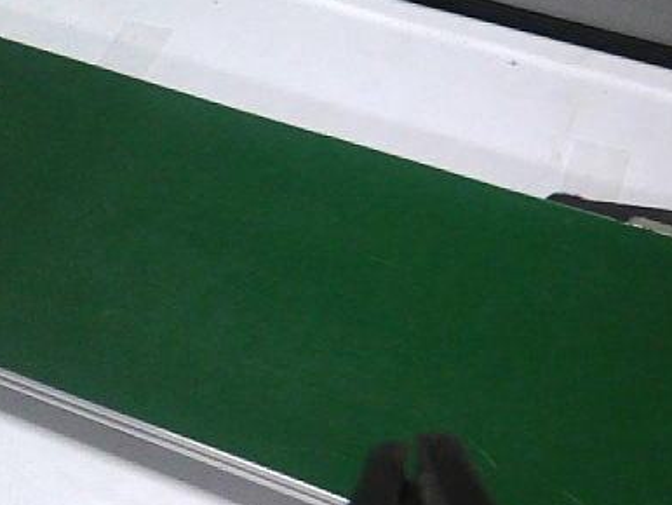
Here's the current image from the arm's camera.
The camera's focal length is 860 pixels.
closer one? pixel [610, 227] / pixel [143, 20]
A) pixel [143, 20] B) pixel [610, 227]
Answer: B) pixel [610, 227]
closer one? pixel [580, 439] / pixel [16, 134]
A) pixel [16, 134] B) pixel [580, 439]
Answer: B) pixel [580, 439]
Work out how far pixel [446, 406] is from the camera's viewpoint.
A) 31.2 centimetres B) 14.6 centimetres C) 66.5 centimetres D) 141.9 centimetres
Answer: A) 31.2 centimetres
